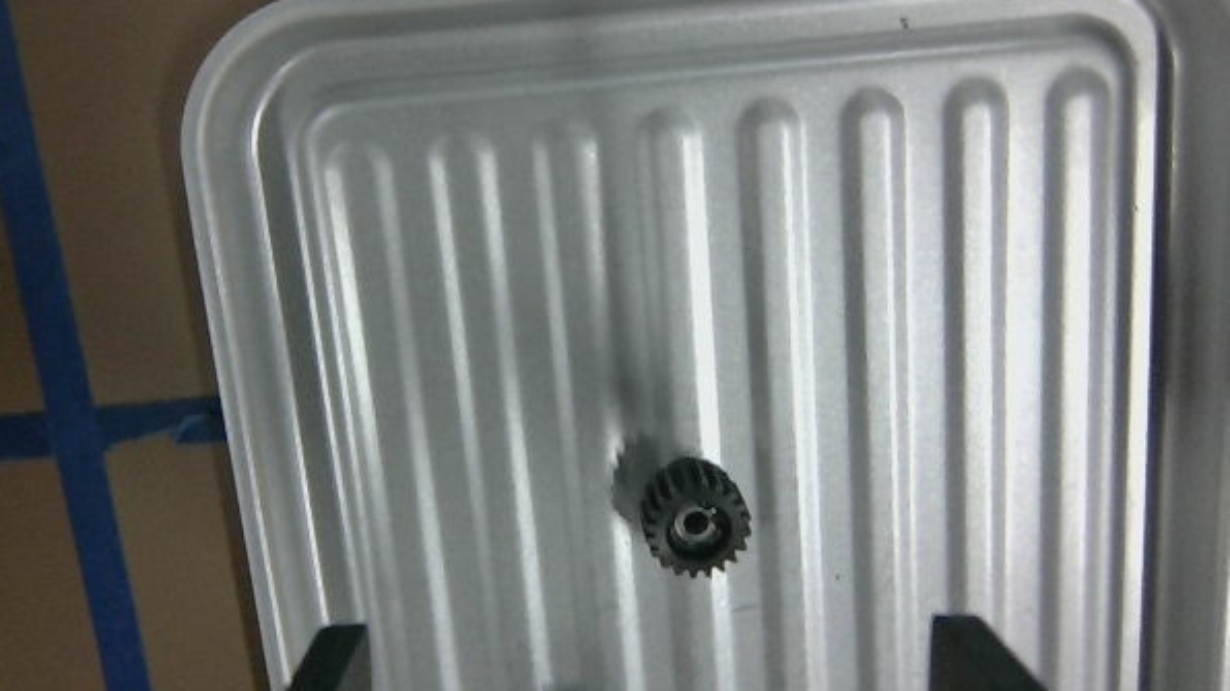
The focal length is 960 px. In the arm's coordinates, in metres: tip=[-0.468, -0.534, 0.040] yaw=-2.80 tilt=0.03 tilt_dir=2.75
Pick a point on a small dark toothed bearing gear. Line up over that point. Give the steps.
Small dark toothed bearing gear: pixel (696, 516)
Going straight down, the gripper lands at: (624, 539)
Error right in the image: about 0.014 m
Error up in the image: about 0.008 m
Image right, in the arm's axes = (cos(yaw), sin(yaw)) = (cos(-2.80), sin(-2.80)) = (-0.942, -0.335)
Image up, in the arm's axes = (-sin(yaw), cos(yaw)) = (0.335, -0.942)
Move = error right * image right + error up * image up = 0.014 * (-0.942, -0.335) + 0.008 * (0.335, -0.942) = (-0.011, -0.012) m
Target = tip + move = (-0.468, -0.534) + (-0.011, -0.012) = (-0.479, -0.546) m
Distance to move = sqrt((-0.011)^2 + (-0.012)^2) = 0.016 m
Lined up to begin with (within 0.02 m)? 0.016 < 0.02, so yes
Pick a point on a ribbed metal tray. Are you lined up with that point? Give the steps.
Ribbed metal tray: pixel (832, 221)
Going straight down, the gripper lands at: (624, 539)
Error right in the image: about 0.043 m
Error up in the image: about 0.067 m
Image right, in the arm's axes = (cos(yaw), sin(yaw)) = (cos(-2.80), sin(-2.80)) = (-0.942, -0.335)
Image up, in the arm's axes = (-sin(yaw), cos(yaw)) = (0.335, -0.942)
Move = error right * image right + error up * image up = 0.043 * (-0.942, -0.335) + 0.067 * (0.335, -0.942) = (-0.018, -0.078) m
Target = tip + move = (-0.468, -0.534) + (-0.018, -0.078) = (-0.486, -0.612) m
Distance to move = sqrt((-0.018)^2 + (-0.078)^2) = 0.080 m
Lined up (within 0.02 m)? 0.080 >= 0.02, so no
